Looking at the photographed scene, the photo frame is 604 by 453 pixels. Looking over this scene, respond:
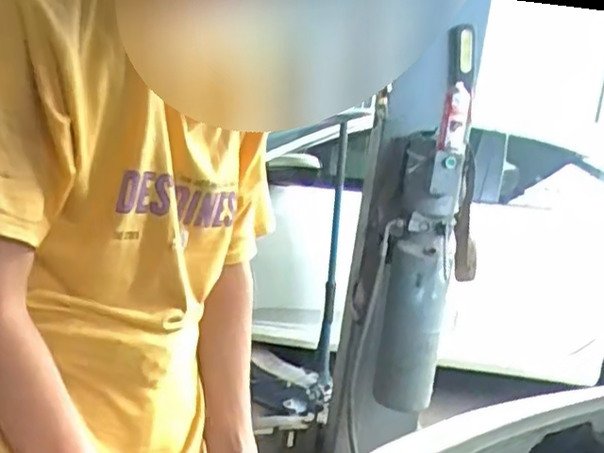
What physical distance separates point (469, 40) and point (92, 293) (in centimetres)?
163.8

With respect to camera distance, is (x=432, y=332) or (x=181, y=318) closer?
(x=181, y=318)

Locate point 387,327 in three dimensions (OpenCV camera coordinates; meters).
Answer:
(0.254, 0.301, 1.979)

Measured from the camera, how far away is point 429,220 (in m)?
1.94

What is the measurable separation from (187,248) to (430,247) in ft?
4.05

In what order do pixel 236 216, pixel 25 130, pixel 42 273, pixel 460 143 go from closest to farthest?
1. pixel 25 130
2. pixel 42 273
3. pixel 236 216
4. pixel 460 143

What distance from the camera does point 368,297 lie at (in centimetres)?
203.8

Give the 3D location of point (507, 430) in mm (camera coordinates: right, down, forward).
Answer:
(211, 210, 686)

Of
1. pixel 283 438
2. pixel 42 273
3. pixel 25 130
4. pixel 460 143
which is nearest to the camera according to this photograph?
pixel 25 130

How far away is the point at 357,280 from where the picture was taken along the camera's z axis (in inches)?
85.22

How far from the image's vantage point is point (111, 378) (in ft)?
2.19

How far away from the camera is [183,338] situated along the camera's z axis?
2.386 ft

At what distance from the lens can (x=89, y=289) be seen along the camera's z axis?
2.133 feet

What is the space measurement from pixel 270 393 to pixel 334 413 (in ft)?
1.77

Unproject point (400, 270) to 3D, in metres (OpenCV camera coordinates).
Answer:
(0.289, 0.129, 1.954)

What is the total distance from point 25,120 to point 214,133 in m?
0.23

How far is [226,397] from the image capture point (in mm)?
808

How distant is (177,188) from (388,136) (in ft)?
4.83

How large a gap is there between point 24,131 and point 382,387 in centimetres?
159.3

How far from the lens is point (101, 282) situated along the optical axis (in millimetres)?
652

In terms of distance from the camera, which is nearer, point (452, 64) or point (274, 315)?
point (452, 64)

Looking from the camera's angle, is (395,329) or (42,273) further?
(395,329)

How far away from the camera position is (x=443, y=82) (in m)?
2.14
